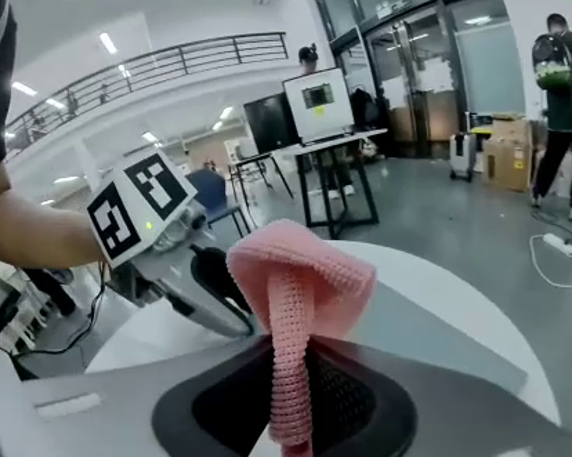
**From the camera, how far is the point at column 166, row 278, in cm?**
16.3

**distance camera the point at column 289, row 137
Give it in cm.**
170.2

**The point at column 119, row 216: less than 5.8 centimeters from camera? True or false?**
False

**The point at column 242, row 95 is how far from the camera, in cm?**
475.8

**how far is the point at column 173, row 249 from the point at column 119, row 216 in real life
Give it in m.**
0.058

